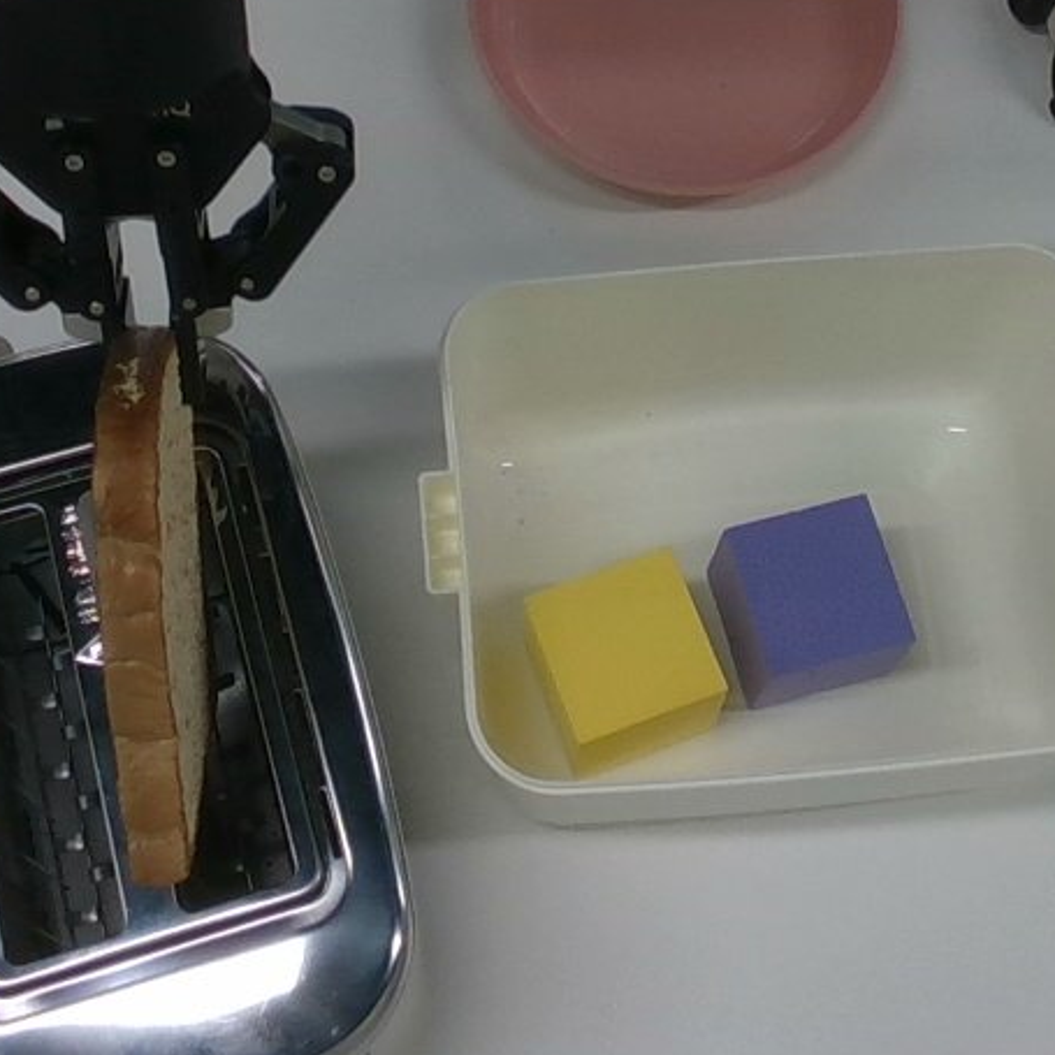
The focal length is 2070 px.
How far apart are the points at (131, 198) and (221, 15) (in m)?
0.074
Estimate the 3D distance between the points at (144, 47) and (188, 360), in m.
0.134
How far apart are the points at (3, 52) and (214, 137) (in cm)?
6.8
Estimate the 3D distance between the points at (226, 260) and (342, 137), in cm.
5.5
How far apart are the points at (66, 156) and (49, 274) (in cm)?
5.6
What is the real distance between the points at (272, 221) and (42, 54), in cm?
9.7
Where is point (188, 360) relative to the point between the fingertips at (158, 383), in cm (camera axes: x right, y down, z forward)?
1.3, -0.9, -2.0
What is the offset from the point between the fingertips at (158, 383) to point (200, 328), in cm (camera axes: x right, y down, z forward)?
1.7, -1.9, -2.2
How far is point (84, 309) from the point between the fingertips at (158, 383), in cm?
4.8
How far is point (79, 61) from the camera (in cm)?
53.6
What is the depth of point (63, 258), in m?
0.602
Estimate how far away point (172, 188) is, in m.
0.586
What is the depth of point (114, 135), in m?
0.583
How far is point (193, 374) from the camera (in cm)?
64.3
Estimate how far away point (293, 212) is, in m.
0.604
